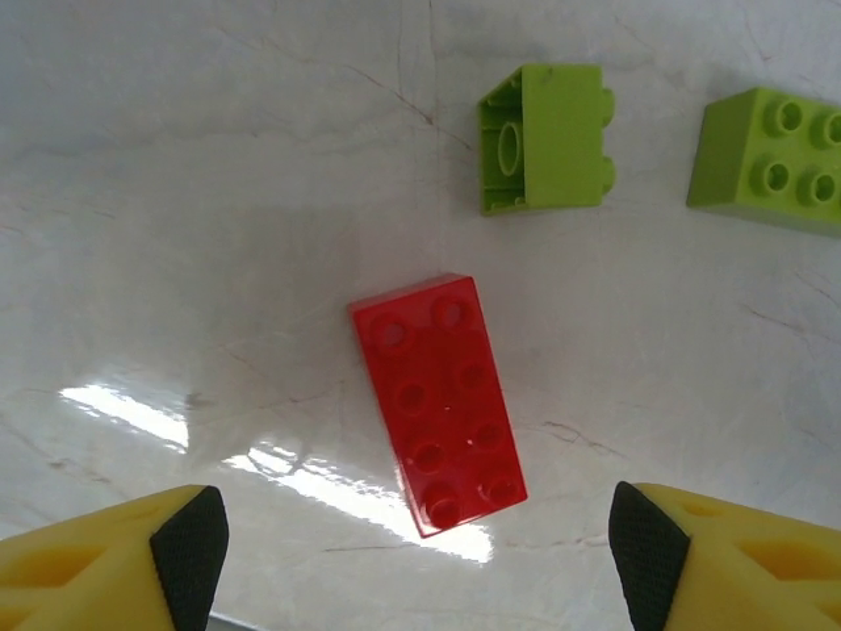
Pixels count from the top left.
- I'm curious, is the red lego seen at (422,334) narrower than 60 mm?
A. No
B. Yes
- B
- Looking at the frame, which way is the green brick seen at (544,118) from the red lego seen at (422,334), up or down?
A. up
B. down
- A
